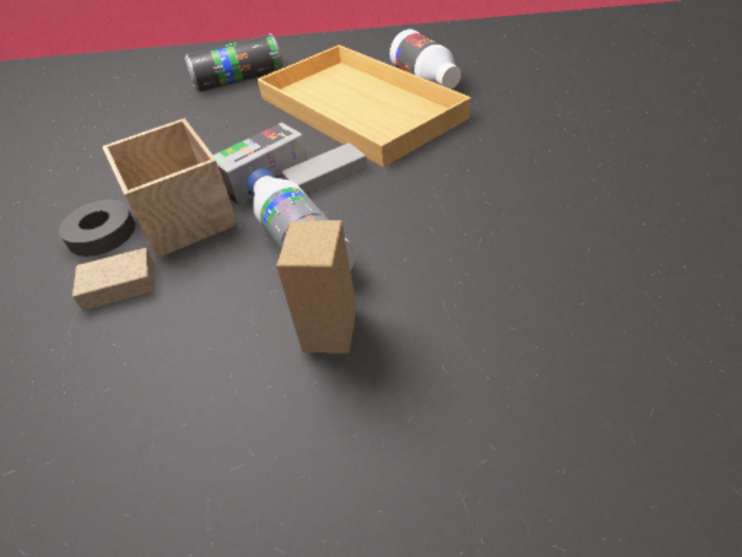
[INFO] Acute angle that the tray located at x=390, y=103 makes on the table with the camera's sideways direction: 50 degrees
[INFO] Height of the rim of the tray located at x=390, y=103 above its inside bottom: 25 millimetres
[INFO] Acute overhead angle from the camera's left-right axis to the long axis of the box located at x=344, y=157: 33 degrees
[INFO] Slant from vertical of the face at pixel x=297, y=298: 0 degrees
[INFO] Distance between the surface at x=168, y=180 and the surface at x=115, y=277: 102 millimetres
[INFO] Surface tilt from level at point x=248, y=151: 1 degree
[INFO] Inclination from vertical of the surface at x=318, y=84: 90 degrees
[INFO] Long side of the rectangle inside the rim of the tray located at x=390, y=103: 259 millimetres
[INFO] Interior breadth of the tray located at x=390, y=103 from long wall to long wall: 140 millimetres
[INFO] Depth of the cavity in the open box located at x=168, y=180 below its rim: 75 millimetres
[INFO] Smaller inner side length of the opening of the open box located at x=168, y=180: 80 millimetres
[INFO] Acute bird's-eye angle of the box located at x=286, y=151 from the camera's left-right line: 41 degrees
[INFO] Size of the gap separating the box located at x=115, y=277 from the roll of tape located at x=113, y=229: 36 millimetres
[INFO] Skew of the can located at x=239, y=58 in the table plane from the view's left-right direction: 22 degrees
